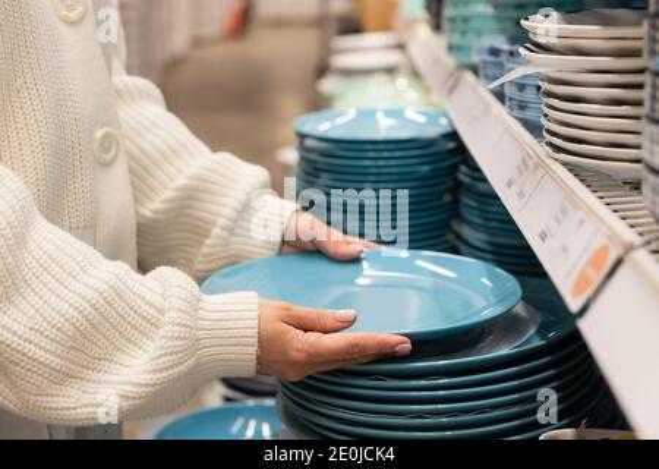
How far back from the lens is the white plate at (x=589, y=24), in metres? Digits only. 1.567
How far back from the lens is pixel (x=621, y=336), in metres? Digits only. 1.285
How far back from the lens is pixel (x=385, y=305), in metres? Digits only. 1.812
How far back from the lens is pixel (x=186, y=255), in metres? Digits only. 2.126
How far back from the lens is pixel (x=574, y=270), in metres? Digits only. 1.401
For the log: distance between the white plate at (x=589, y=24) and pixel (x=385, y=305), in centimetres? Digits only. 45.6
